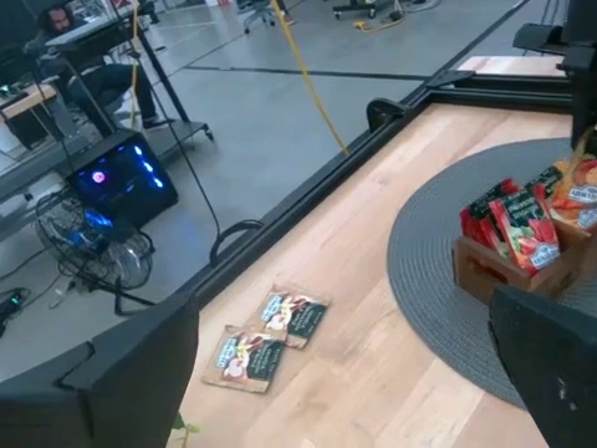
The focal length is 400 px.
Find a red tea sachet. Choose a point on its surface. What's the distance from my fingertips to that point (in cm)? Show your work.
Where the fingertips would meet: at (340, 298), depth ≈ 11.0 cm
Red tea sachet: at (519, 210), depth ≈ 33.3 cm
Ahead = object depth − fingertip depth = 33.3 − 11.0 = 22.3 cm
Right of the fingertips ≈ 16.9 cm
Down from the fingertips ≈ -3.3 cm
Distance = √(ahead² + right² + down²) = √(22.3² + 16.9² + (-3.3)²) = 28.2 cm
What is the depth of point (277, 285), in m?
0.47
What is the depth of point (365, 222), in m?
0.51
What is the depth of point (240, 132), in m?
2.98
